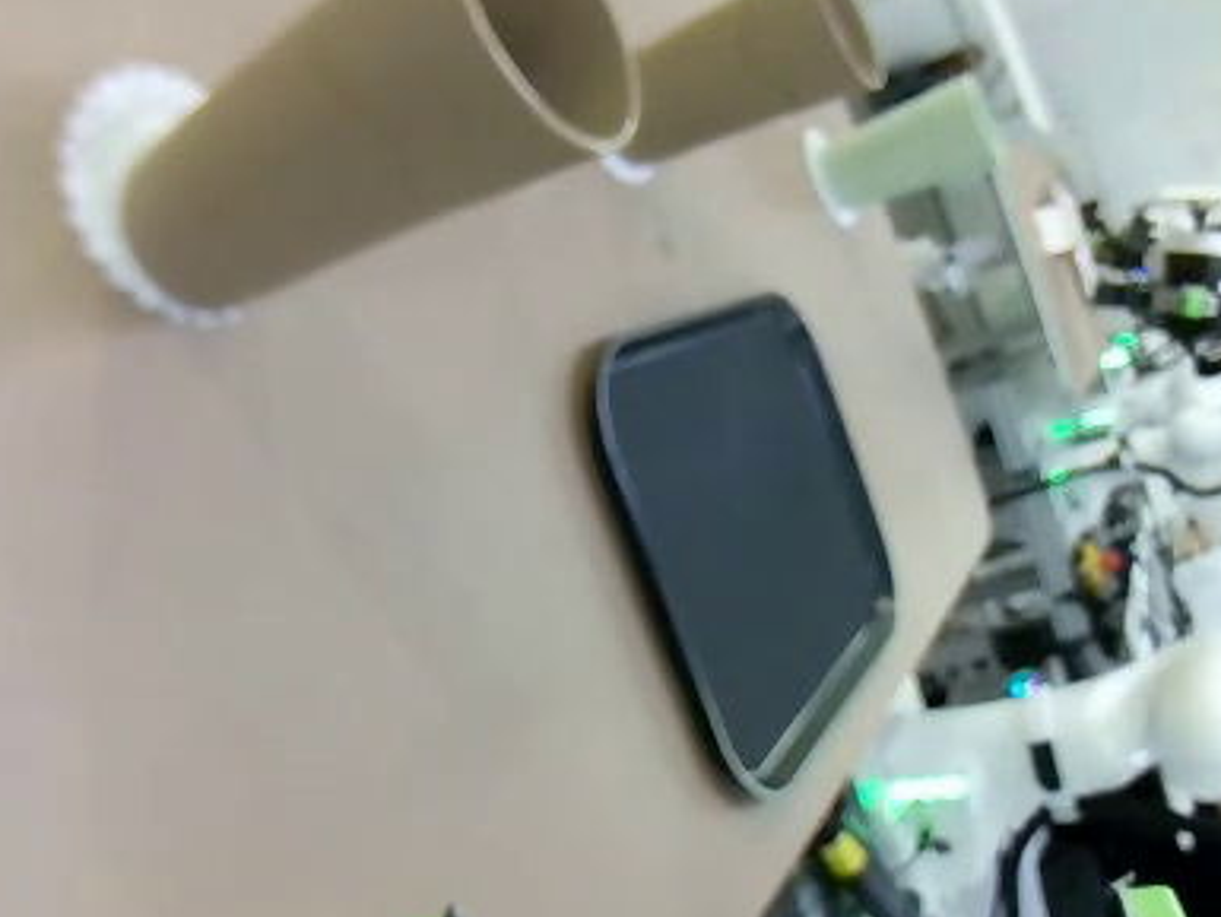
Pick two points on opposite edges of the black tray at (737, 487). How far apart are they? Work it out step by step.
Actual size ≈ 25.9 cm
Edges: (680, 326), (822, 727)
Size in pixels = sqrt((822 - 680)^2 + (727 - 326)^2) = 425 px
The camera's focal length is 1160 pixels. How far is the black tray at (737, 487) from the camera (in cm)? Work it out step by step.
Distance from the camera = focal length * actual size / size in pixels = 1160 * 25.9 / 425 = 70.7 cm
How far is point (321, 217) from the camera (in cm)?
32.0
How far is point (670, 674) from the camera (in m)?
0.58
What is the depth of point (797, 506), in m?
0.76
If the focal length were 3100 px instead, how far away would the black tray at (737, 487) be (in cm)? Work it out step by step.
Distance from the camera = focal length * actual size / size in pixels = 3100 * 25.9 / 425 = 188.9 cm
